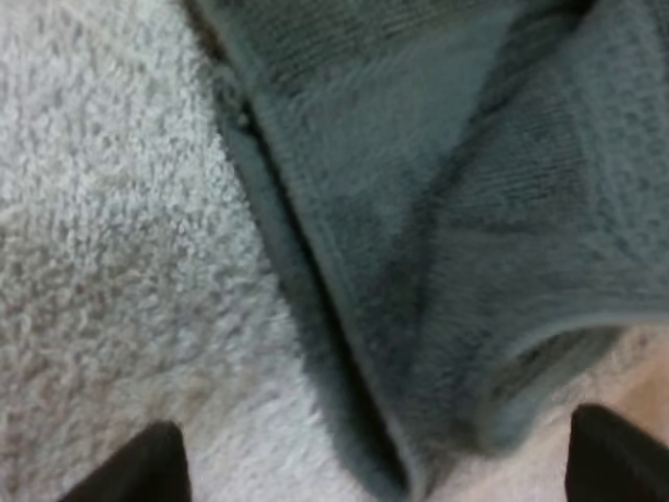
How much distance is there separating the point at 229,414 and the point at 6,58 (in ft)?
0.29

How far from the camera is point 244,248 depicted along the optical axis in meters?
0.15

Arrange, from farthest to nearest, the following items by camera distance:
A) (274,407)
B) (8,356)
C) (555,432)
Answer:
(555,432) → (274,407) → (8,356)

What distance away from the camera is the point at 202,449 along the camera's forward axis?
0.15 metres

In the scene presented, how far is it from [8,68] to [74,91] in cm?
1.2

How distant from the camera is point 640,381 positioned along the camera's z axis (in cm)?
30.9

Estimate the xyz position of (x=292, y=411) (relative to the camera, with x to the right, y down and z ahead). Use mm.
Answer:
(-15, 39, 165)

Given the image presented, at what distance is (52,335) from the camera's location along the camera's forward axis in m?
0.12

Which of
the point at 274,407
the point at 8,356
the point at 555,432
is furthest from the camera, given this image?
the point at 555,432

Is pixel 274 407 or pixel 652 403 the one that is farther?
pixel 652 403

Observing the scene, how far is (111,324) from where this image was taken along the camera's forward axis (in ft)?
0.42

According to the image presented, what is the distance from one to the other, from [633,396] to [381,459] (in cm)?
17.5

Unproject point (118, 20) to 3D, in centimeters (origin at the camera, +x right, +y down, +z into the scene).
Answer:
(-4.3, -4.5, 12.0)

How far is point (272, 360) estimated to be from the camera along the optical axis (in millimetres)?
158

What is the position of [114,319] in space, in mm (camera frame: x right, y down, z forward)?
(-47, 12, 129)

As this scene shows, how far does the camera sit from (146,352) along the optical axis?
13.5 centimetres

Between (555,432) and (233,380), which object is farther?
(555,432)

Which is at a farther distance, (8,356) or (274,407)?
(274,407)

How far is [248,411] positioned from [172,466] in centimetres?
6.6

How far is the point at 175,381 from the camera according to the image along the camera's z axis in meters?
0.14

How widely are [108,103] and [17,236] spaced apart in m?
0.03

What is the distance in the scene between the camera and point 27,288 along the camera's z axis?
116 mm
